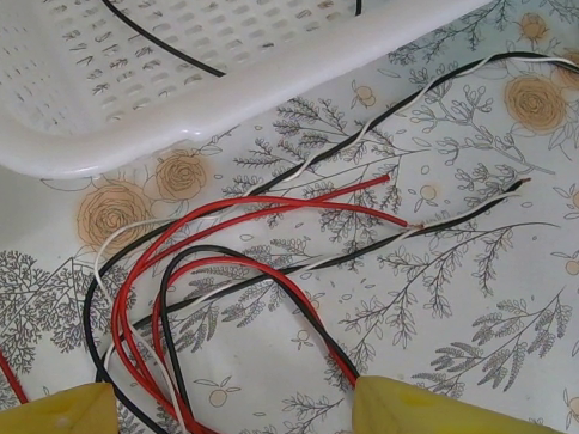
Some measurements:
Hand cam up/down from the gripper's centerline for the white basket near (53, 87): up
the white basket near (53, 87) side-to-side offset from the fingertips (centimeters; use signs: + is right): -9.1
